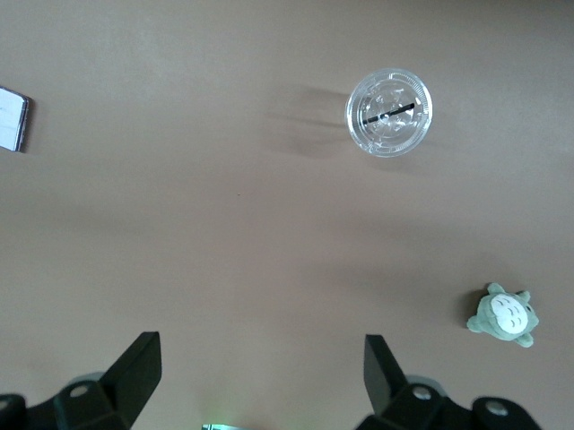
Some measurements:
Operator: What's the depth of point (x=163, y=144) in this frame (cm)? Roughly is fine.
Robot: 54 centimeters
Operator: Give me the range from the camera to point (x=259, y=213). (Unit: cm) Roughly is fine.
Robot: 57 centimeters
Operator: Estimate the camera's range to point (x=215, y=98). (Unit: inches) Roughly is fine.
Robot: 21 inches
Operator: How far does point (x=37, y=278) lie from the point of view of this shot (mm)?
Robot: 597 millimeters
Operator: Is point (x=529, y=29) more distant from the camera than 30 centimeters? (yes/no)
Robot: Yes
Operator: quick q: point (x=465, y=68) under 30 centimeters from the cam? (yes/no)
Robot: No
